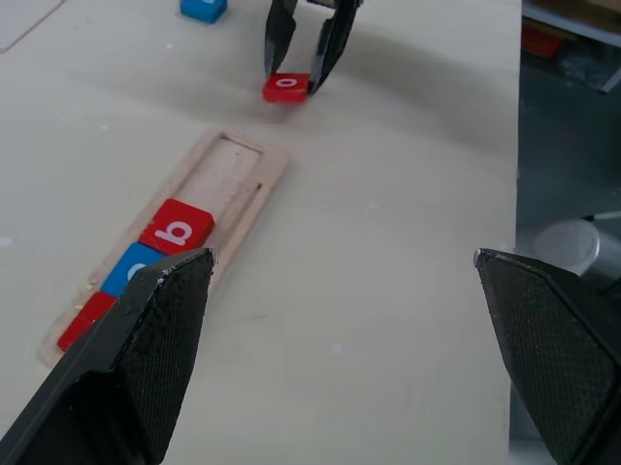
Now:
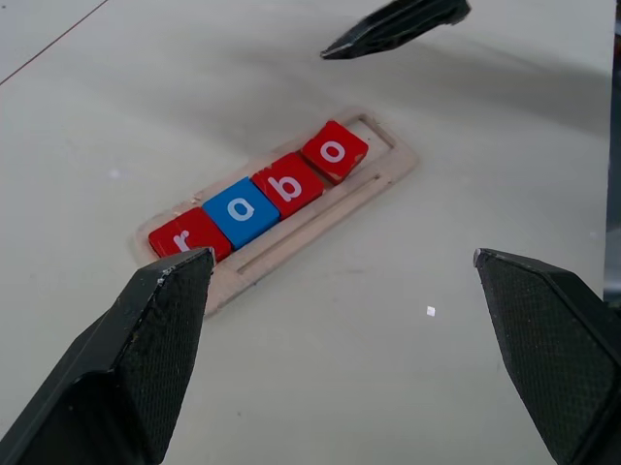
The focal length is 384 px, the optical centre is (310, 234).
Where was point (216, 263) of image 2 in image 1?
hidden
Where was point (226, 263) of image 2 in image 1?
hidden
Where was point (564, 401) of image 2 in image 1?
on the gripper
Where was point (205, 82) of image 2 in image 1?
[91, 141]
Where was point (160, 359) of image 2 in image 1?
on the gripper
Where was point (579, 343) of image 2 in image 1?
on the gripper
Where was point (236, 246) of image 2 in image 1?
hidden
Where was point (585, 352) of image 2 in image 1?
on the gripper
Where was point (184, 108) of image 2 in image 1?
[69, 172]
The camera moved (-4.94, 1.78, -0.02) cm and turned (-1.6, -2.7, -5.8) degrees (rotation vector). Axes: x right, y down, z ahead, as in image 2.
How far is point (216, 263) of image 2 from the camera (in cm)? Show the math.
Match in image 1: hidden, so can't triangulate
Depth ≈ 18.4 cm
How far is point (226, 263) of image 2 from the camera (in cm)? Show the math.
Match in image 1: hidden, so can't triangulate
Depth ≈ 18.5 cm
